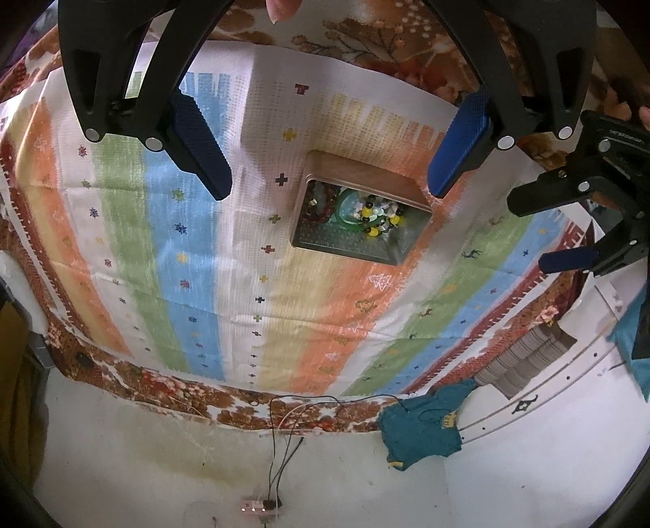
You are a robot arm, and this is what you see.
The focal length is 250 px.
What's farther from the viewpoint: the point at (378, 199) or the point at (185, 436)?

The point at (185, 436).

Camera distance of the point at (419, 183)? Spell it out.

Twenty-nine centimetres.

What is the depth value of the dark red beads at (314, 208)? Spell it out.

Thirty centimetres.

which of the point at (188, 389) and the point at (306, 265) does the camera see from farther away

The point at (188, 389).

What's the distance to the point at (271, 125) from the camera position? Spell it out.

Twenty-three centimetres.

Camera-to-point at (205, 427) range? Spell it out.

Eighty-one centimetres.

